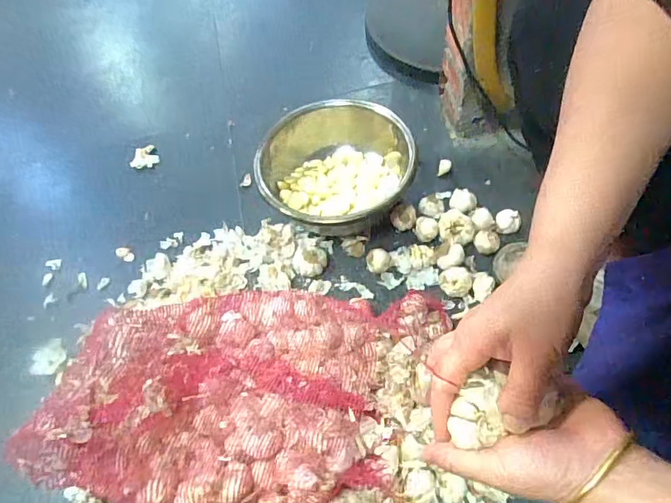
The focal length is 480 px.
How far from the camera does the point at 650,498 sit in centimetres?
24.8

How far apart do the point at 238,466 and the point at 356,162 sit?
0.551 metres

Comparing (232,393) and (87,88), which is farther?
(87,88)

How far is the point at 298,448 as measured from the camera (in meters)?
0.604

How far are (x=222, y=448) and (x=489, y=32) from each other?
71.1 centimetres

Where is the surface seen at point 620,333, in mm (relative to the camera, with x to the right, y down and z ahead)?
(262, 75, 416)

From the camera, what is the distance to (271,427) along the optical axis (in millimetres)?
622

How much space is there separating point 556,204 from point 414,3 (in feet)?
4.048

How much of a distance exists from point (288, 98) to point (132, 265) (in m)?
0.730

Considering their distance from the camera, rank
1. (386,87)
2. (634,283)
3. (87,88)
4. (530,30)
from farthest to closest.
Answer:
(87,88) > (386,87) > (530,30) > (634,283)

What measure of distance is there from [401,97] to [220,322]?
1.975 ft

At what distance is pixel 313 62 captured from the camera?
1.338 metres

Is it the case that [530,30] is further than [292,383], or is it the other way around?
[530,30]

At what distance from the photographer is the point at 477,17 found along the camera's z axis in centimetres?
70.6

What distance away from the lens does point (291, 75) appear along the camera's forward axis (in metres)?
1.355

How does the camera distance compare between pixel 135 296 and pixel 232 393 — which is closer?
pixel 232 393

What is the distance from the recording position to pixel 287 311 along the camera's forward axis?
2.331ft

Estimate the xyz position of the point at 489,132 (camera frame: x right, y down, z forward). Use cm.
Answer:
(29.5, -22.6, 89.2)

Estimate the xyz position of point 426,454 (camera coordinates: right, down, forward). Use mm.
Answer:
(65, 144, 332)

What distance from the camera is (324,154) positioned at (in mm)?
926

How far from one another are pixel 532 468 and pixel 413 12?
4.460 ft

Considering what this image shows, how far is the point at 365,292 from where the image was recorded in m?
0.771

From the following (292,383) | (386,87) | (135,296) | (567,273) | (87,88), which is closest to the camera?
(567,273)
